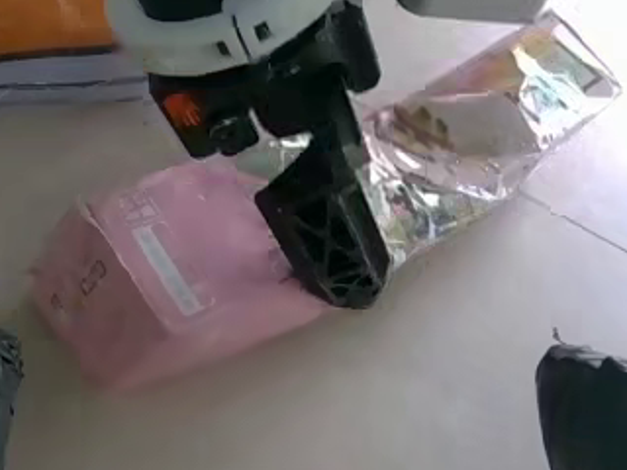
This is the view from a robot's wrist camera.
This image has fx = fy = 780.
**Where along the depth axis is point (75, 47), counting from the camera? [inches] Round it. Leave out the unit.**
12

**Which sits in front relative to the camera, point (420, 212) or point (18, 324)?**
point (18, 324)

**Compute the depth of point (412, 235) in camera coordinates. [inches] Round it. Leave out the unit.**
11

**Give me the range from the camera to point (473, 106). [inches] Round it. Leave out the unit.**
13

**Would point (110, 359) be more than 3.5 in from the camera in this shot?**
Yes.

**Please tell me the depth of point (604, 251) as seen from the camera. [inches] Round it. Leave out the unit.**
13

